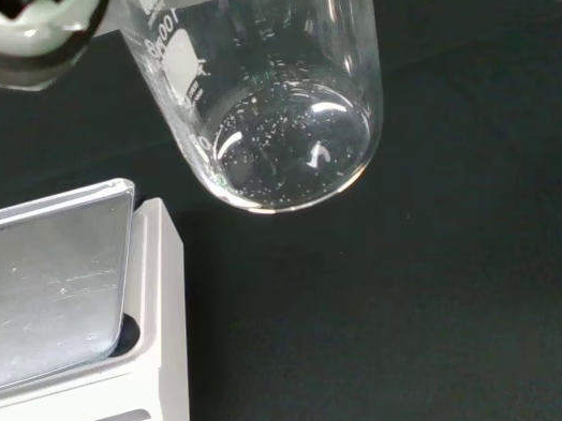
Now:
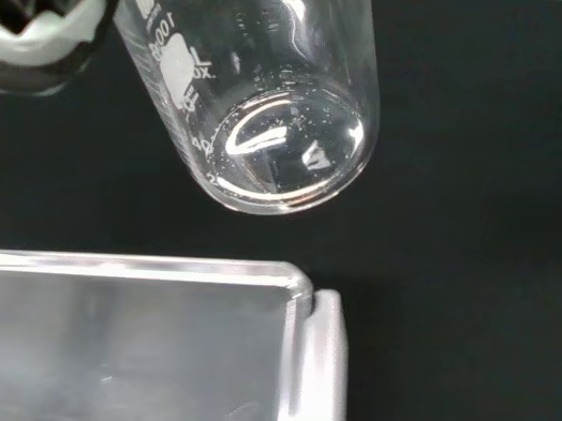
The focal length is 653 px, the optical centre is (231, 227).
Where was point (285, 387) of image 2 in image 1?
[125, 235]
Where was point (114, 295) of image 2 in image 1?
[11, 231]
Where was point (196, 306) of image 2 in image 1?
[66, 220]
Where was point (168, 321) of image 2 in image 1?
[49, 232]
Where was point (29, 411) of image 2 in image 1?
out of view
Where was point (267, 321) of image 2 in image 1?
[111, 212]
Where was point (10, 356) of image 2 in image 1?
out of view
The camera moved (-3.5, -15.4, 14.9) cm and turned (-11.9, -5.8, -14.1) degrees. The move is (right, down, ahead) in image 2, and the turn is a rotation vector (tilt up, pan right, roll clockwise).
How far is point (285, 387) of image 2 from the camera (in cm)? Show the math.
Match in image 1: (125, 235)
Lens distortion: small
Without the rotation = (125, 235) rotated by (11.9, 5.8, 14.1) degrees = (208, 81)
Disparity in y = 81 - 387 = -306 px
Pixels from centre = 81 - 227 = -146 px
Depth = (focal length · move down - pixels from centre · move ahead) / disparity = (653 · (-15.4) - (-146) · 14.9) / (-306) = (-10056.2 - (-2175.4)) / (-306) = -7880.8 / (-306) = 25.8 cm
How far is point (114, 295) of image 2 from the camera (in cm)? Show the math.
Match in image 1: (11, 231)
Lens distortion: small
Without the rotation = (11, 231) rotated by (11.9, 5.8, 14.1) degrees = (99, 50)
Disparity in y = 50 - 295 = -245 px
Pixels from centre = 50 - 227 = -177 px
Depth = (focal length · move down - pixels from centre · move ahead) / disparity = (653 · (-15.4) - (-177) · 14.9) / (-245) = (-10056.2 - (-2637.3)) / (-245) = -7418.9 / (-245) = 30.3 cm
